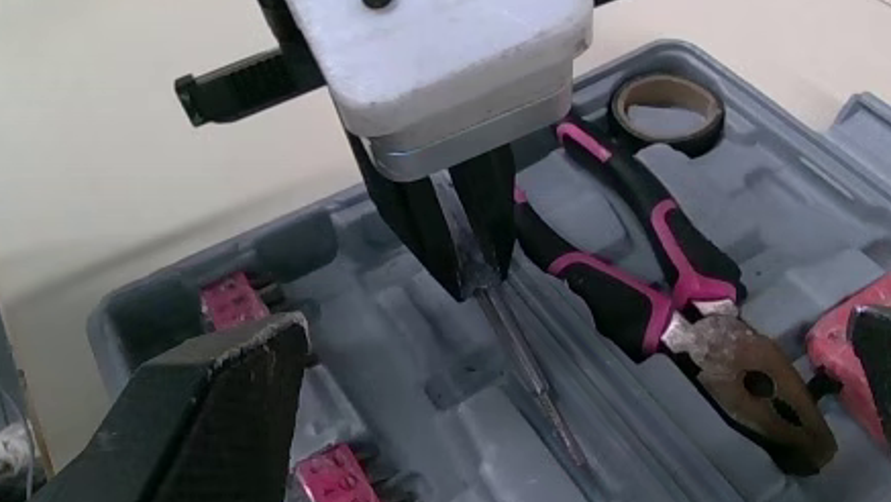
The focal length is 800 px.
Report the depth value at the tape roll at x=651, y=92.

I'd estimate 31.4 cm.

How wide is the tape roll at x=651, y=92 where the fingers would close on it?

4.3 cm wide.

